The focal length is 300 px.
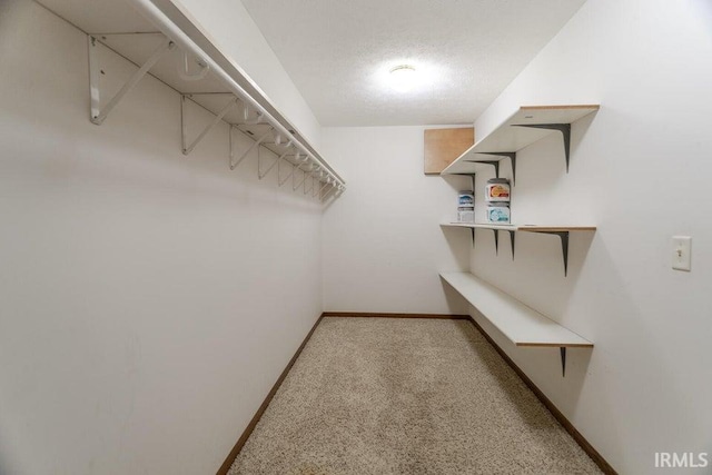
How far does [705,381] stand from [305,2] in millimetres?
2210

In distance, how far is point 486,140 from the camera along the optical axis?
6.30 ft

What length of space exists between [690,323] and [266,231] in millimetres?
1862

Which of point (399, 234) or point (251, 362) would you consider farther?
point (399, 234)

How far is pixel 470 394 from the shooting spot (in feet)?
6.38

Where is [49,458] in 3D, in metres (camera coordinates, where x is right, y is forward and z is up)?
(-0.64, 0.62, -0.46)

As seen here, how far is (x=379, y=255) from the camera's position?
11.5 feet

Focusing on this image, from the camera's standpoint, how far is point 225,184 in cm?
135

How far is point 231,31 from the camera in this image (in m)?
1.39

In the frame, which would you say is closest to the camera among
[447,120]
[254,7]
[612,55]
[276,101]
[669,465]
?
[669,465]

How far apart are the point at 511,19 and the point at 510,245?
149cm

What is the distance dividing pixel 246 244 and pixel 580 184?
1732mm

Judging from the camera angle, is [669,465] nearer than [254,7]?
Yes

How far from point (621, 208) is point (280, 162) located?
1.84m

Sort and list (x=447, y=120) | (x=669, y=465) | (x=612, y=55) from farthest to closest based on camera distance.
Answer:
(x=447, y=120) > (x=612, y=55) > (x=669, y=465)

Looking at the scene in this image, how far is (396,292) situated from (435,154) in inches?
65.0

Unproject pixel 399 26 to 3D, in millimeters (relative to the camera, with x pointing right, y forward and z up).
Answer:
(253, 1706, 1215)

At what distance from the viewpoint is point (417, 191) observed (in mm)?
3434

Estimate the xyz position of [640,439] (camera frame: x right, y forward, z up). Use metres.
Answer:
(1.10, 1.15, -0.79)

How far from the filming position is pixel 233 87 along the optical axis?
2.85 feet

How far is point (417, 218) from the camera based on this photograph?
3445 millimetres

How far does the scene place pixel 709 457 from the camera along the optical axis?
91 centimetres
